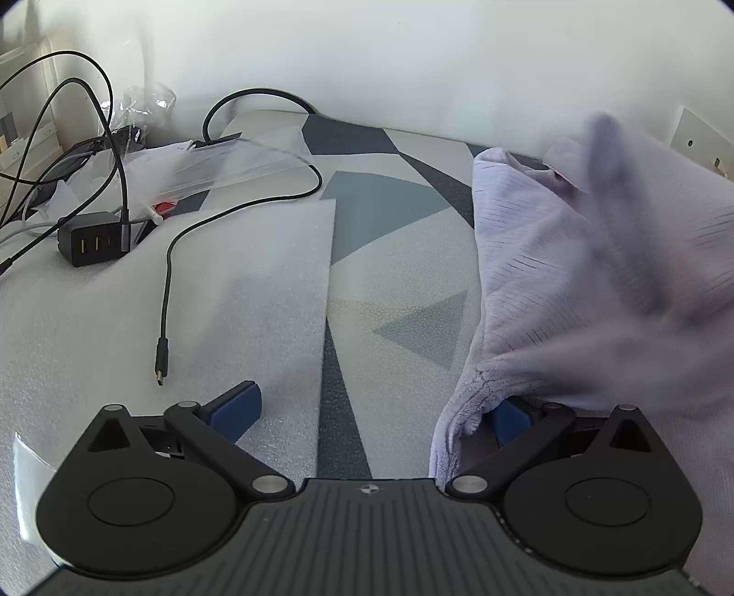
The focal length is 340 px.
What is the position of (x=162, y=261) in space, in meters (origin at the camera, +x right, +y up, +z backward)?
(-0.143, 0.030, -0.203)

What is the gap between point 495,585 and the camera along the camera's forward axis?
0.034 m

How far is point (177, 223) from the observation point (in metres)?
0.237

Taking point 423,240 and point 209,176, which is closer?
point 423,240

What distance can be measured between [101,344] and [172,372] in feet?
0.168

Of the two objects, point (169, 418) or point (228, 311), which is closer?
point (169, 418)

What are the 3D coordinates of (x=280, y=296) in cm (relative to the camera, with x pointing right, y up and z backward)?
(-5.1, 0.4, -19.1)

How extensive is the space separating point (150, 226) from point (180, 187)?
0.049 metres

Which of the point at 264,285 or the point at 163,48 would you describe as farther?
the point at 163,48

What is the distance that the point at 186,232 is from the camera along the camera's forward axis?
0.227 metres

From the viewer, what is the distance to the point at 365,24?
26.6 centimetres

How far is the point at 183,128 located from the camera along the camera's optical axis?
349 millimetres

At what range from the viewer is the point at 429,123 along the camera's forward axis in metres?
0.348

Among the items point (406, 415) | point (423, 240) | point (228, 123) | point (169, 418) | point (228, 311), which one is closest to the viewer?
point (169, 418)

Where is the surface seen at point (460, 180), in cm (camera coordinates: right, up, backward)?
(8.2, 11.1, -28.6)

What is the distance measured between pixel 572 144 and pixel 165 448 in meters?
0.391

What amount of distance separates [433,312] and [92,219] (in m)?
0.273

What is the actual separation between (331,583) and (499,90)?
16.41 inches

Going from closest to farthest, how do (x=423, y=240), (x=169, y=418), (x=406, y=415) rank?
(x=169, y=418) → (x=406, y=415) → (x=423, y=240)

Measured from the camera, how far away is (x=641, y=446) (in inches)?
2.48

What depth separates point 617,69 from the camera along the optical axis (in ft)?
0.813

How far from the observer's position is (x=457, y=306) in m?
0.190

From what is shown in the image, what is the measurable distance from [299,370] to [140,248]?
0.533 feet
